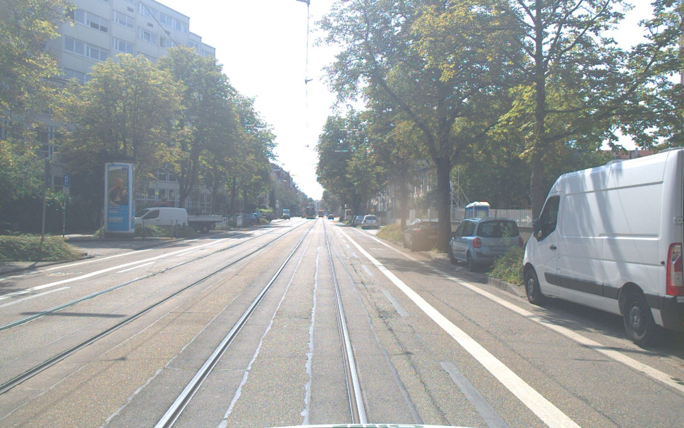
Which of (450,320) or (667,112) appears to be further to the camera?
(667,112)

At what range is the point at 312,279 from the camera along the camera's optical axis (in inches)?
538

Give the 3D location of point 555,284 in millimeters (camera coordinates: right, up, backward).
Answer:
(3763, -1266, -10408)

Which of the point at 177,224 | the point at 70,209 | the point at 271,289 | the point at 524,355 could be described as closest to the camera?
the point at 524,355

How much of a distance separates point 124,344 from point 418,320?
13.6 ft

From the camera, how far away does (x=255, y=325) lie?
7.92 metres

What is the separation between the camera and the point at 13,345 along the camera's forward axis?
265 inches

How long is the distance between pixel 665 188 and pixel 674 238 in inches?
25.5

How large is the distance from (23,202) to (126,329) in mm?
28830

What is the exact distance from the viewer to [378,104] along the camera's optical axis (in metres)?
27.3

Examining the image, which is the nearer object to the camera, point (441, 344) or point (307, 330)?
point (441, 344)

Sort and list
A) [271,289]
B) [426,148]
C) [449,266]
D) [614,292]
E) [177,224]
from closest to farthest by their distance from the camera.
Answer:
[614,292] < [271,289] < [449,266] < [426,148] < [177,224]

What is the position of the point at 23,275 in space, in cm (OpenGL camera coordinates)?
(-810, -154, -1438)

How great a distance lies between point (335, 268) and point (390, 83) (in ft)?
37.7

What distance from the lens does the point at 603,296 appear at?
867 centimetres

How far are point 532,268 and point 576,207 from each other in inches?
106

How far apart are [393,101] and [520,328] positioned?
1871 centimetres

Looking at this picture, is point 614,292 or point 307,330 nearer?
point 307,330

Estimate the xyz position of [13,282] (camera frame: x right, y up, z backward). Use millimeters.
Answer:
(-7481, -1528, -12870)

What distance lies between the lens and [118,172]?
100ft

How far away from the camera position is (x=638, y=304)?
787 cm

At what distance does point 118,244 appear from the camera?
2701 centimetres

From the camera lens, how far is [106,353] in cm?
624
